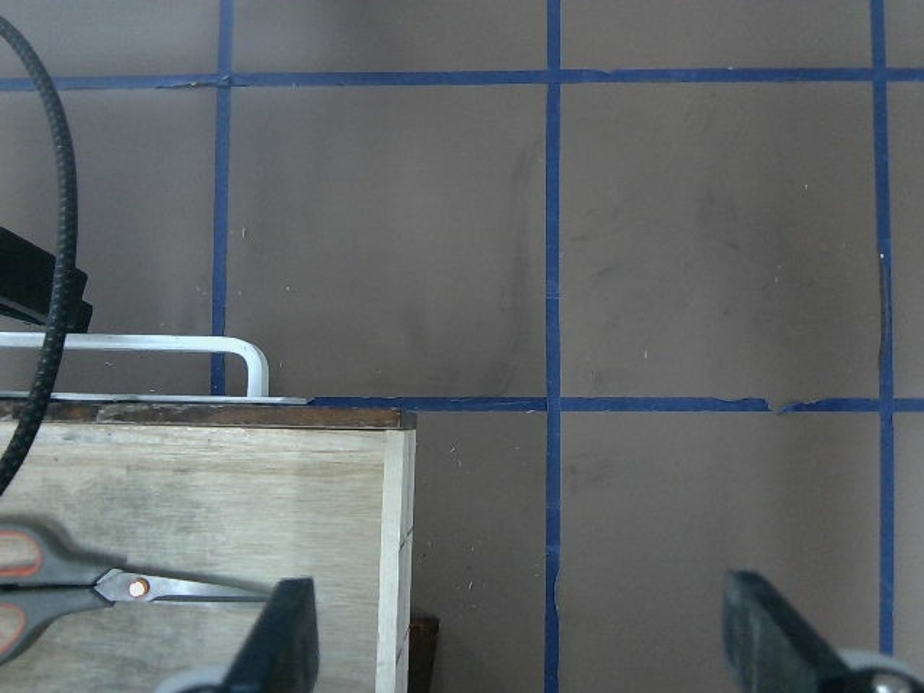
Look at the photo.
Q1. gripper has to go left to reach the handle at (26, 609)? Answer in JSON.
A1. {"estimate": true}

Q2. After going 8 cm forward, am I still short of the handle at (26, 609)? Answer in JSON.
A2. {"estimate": true}

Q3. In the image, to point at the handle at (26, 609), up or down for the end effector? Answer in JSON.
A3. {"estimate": "down"}

